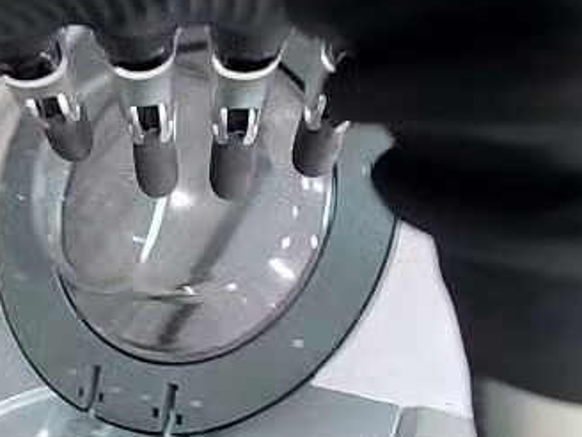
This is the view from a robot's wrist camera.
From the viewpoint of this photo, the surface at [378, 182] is 8 centimeters away.
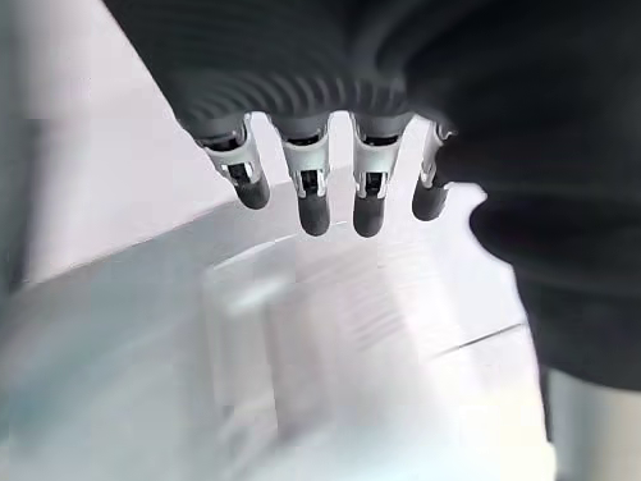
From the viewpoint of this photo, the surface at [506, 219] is 7 centimeters away.
